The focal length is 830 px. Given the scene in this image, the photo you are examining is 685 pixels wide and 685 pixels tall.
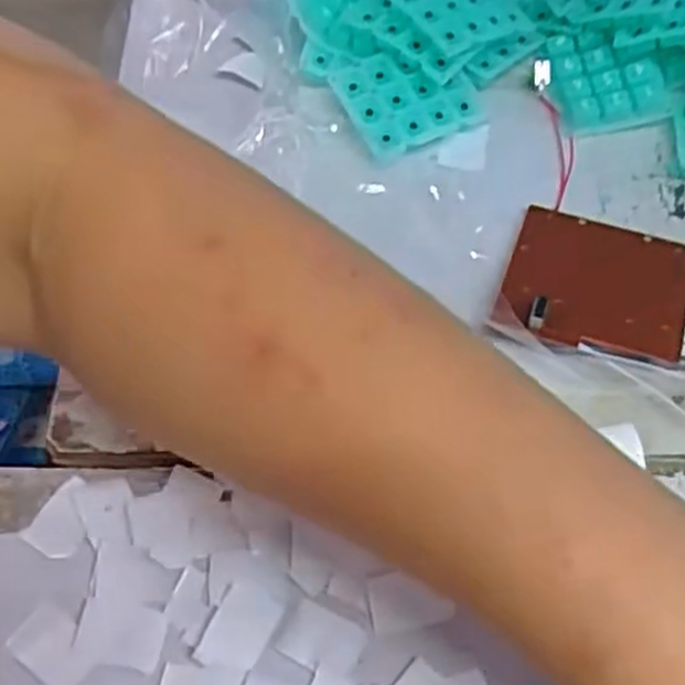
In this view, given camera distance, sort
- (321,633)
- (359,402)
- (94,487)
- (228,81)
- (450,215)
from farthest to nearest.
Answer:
(228,81) → (450,215) → (94,487) → (321,633) → (359,402)

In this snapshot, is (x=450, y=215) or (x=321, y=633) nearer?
(x=321, y=633)

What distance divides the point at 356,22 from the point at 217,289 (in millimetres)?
241

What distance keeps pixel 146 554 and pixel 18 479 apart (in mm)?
63

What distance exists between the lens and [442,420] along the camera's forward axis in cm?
18.9

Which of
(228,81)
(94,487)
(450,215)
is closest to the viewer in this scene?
(94,487)

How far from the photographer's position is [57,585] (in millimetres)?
293

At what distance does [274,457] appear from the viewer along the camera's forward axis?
0.210m

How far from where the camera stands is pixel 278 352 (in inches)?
7.73

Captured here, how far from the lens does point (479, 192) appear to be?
0.383 m

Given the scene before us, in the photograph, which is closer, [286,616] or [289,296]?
[289,296]

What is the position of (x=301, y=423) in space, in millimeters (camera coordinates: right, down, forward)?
(-10, 20, 198)

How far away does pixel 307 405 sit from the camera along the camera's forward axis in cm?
19.5

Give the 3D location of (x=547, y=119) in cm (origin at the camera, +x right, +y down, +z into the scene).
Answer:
(9.9, -10.5, 40.8)

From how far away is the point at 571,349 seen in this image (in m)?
0.314

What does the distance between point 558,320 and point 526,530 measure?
158 millimetres

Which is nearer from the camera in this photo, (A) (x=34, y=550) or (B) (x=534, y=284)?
(A) (x=34, y=550)

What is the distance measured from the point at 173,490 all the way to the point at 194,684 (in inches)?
2.77

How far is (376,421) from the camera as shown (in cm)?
19.1

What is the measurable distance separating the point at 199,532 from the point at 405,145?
0.196 metres

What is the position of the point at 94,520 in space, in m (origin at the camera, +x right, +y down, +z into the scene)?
(-0.091, 0.066, 0.303)

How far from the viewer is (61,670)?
277mm
